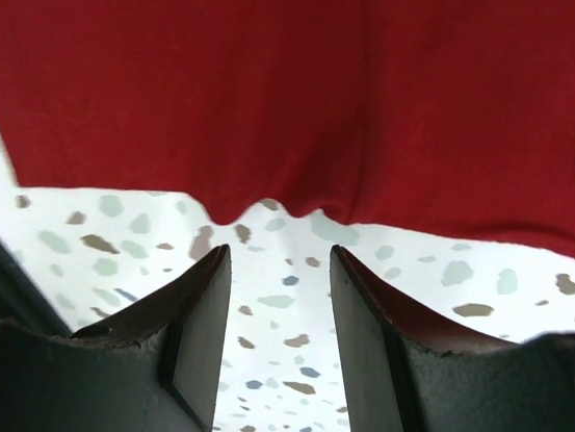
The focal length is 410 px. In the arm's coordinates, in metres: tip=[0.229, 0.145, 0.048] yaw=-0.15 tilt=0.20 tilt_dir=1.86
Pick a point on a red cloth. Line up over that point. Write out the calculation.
Red cloth: pixel (412, 89)
Going straight down, the gripper lands at: (287, 185)
Gap right in the image: about 0.044 m
Gap up in the image: about 0.048 m
Image right, in the arm's axes = (cos(yaw), sin(yaw)) = (cos(-0.15), sin(-0.15)) = (0.989, -0.149)
Image up, in the arm's axes = (-sin(yaw), cos(yaw)) = (0.149, 0.989)
Move = gap right * image right + gap up * image up = 0.044 * (0.989, -0.149) + 0.048 * (0.149, 0.989) = (0.051, 0.041) m
Target = tip + move = (0.229, 0.145) + (0.051, 0.041) = (0.280, 0.186) m
Length of the move = sqrt(0.051^2 + 0.041^2) = 0.065 m
Already lined up (within 0.02 m)? 0.065 >= 0.02, so no
